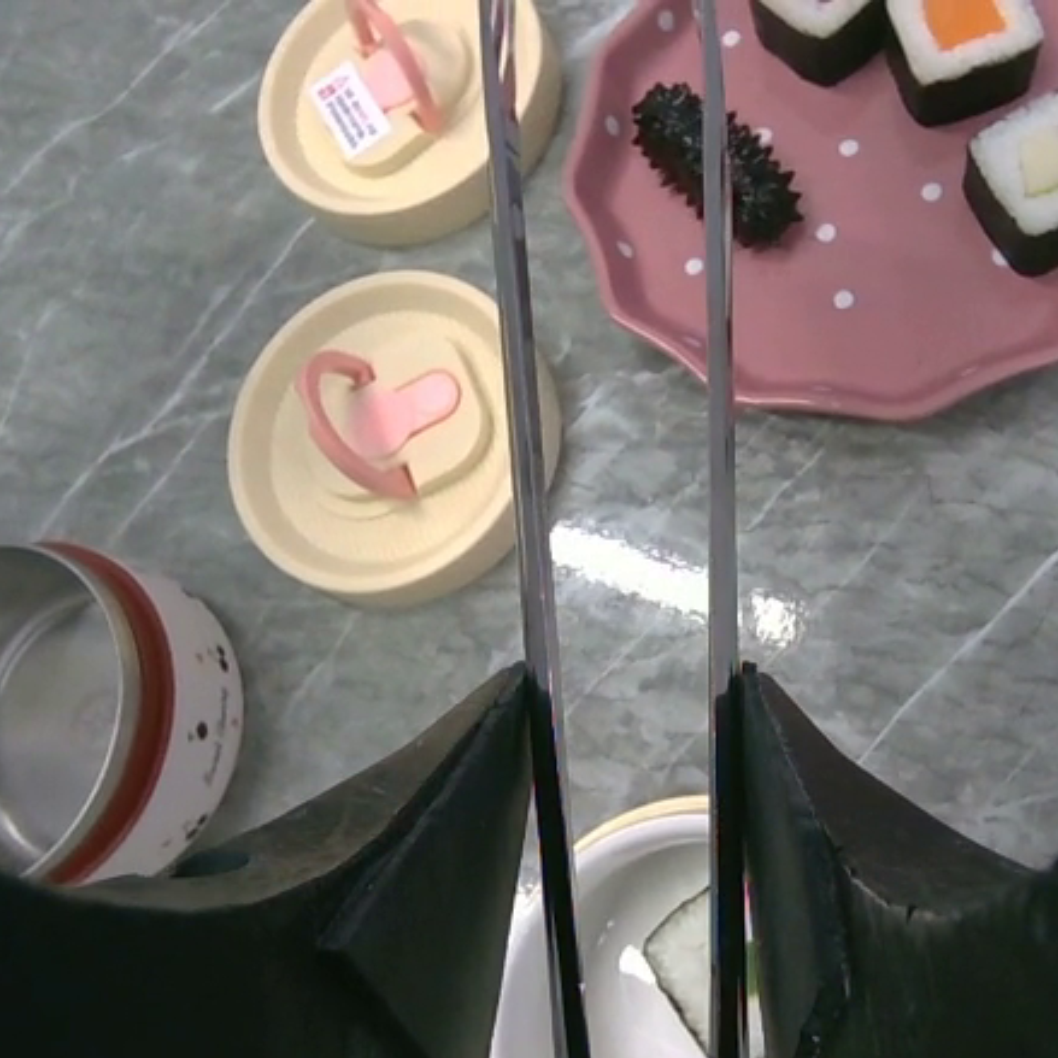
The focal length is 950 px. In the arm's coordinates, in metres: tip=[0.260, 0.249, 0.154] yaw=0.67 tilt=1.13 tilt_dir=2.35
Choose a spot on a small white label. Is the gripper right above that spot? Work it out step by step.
Small white label: pixel (355, 121)
Going straight down, the gripper lands at: (769, 746)
Gap right in the picture ≈ -0.144 m
Gap up in the picture ≈ 0.227 m
Picture right, in the arm's axes = (cos(yaw), sin(yaw)) = (cos(0.67), sin(0.67)) = (0.784, 0.621)
Picture up, in the arm's axes = (-sin(yaw), cos(yaw)) = (-0.621, 0.784)
Move = gap right * picture right + gap up * picture up = -0.144 * (0.784, 0.621) + 0.227 * (-0.621, 0.784) = (-0.254, 0.089) m
New position = tip + move = (0.260, 0.249) + (-0.254, 0.089) = (0.006, 0.338) m
Distance to move = sqrt((-0.254)^2 + 0.089^2) = 0.269 m
Lined up (within 0.02 m)? 0.269 >= 0.02, so no
